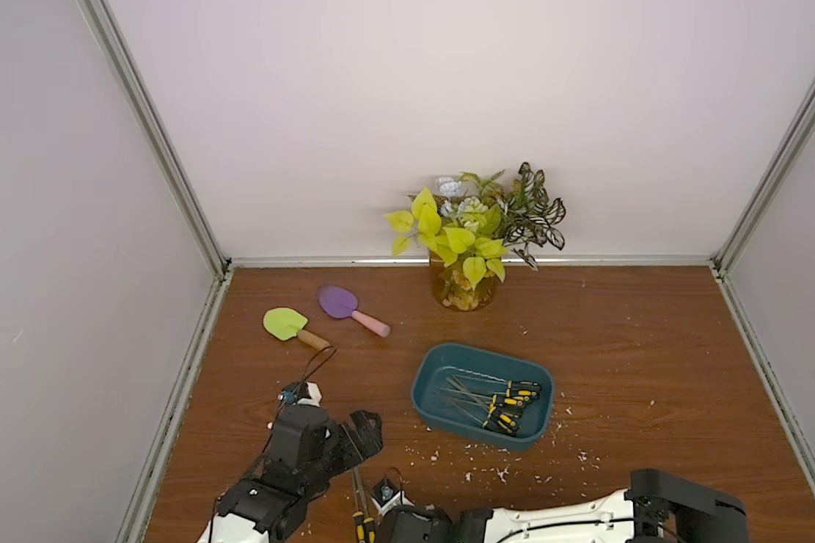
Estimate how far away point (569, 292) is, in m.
1.197
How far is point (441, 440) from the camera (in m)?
0.956
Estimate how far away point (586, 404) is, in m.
1.007
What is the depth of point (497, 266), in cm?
95.8
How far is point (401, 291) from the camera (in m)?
1.187
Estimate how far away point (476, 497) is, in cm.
89.0
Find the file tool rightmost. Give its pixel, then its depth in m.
(511, 383), 1.009 m
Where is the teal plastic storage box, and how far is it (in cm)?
(483, 395), 99.5 cm
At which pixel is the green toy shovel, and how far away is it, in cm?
(287, 325), 112.6 cm
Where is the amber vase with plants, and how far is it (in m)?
(472, 223), 1.038 m
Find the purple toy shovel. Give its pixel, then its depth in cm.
(342, 305), 116.8 cm
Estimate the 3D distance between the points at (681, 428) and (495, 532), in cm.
55.1
